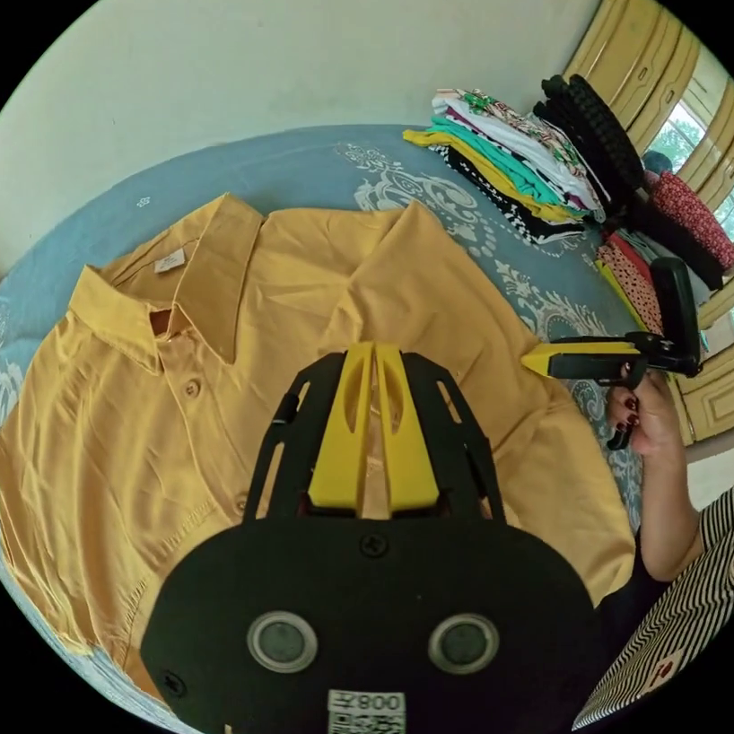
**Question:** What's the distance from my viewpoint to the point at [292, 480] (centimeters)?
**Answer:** 6.7 centimetres

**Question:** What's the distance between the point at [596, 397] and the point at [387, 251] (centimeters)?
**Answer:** 39.5 centimetres

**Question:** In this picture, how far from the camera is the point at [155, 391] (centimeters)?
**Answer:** 19.5 centimetres

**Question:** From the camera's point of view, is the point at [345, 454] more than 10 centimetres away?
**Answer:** No

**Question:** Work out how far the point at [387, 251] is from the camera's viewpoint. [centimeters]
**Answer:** 29.1 centimetres

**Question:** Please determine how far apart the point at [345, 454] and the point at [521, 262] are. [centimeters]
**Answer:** 46.4 centimetres

